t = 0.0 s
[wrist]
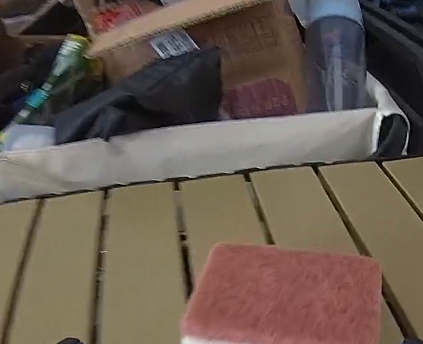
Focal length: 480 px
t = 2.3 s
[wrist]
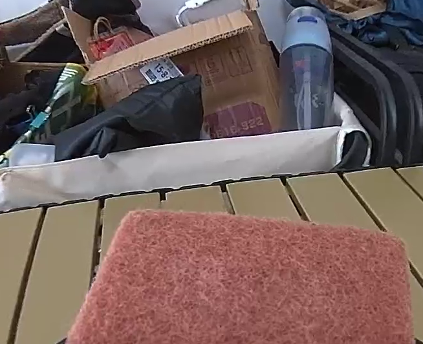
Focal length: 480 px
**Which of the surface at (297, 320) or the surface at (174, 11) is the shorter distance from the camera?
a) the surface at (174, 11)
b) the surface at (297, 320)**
b

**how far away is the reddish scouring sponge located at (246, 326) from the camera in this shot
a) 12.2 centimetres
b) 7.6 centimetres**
a

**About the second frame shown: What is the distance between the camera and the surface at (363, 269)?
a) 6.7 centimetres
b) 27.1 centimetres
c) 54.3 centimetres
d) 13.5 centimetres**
d

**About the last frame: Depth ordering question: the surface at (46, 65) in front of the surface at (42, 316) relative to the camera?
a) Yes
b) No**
b

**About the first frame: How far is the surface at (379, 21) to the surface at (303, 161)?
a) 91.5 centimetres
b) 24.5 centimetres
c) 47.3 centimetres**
b

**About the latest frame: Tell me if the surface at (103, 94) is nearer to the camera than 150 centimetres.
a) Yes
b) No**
a

